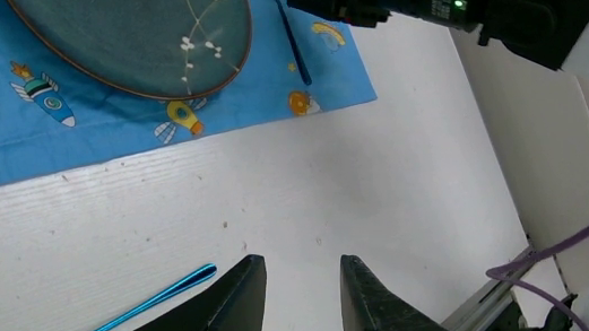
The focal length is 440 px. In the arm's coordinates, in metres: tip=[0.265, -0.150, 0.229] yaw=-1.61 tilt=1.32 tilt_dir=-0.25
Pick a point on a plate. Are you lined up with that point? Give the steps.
Plate: at (147, 12)
Going straight down, the gripper lands at: (110, 322)
Error right in the picture ≈ -0.014 m (measured in the arm's xy plane; from this camera angle, the point appears right of the landing spot)
Error up in the picture ≈ 0.262 m
Picture right, in the arm's axes = (cos(yaw), sin(yaw)) = (cos(-1.61), sin(-1.61)) = (-0.039, -0.999)
Picture up, in the arm's axes = (-sin(yaw), cos(yaw)) = (0.999, -0.039)
Move = error right × picture right + error up × picture up = -0.014 × (-0.039, -0.999) + 0.262 × (0.999, -0.039) = (0.262, 0.004) m
Goal = tip + move = (0.265, -0.150) + (0.262, 0.004) = (0.527, -0.146) m
Distance to move = √(0.262² + 0.004²) = 0.262 m
Lined up (within 0.02 m)? 0.262 ≥ 0.02, so no
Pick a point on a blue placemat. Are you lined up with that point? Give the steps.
Blue placemat: at (14, 133)
Going straight down, the gripper lands at: (110, 322)
Error right in the picture ≈ -0.083 m
Error up in the picture ≈ 0.120 m
Picture right, in the arm's axes = (cos(yaw), sin(yaw)) = (cos(-1.61), sin(-1.61)) = (-0.039, -0.999)
Picture up, in the arm's axes = (-sin(yaw), cos(yaw)) = (0.999, -0.039)
Move = error right × picture right + error up × picture up = -0.083 × (-0.039, -0.999) + 0.120 × (0.999, -0.039) = (0.123, 0.078) m
Goal = tip + move = (0.265, -0.150) + (0.123, 0.078) = (0.388, -0.072) m
Distance to move = √(0.123² + 0.078²) = 0.146 m
Lined up (within 0.02 m)? 0.146 ≥ 0.02, so no
